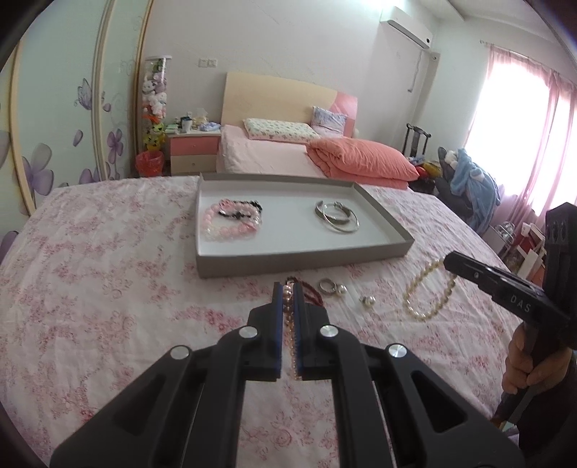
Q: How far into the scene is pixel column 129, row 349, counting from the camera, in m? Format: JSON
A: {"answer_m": 0.144}
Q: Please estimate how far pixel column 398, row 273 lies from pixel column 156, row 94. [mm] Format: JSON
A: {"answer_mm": 2112}
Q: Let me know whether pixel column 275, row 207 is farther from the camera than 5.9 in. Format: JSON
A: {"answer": true}
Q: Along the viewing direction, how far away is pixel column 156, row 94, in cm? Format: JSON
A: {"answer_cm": 137.9}
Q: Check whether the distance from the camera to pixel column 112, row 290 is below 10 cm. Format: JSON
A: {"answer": false}
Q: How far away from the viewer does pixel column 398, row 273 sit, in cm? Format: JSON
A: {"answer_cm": 30.4}
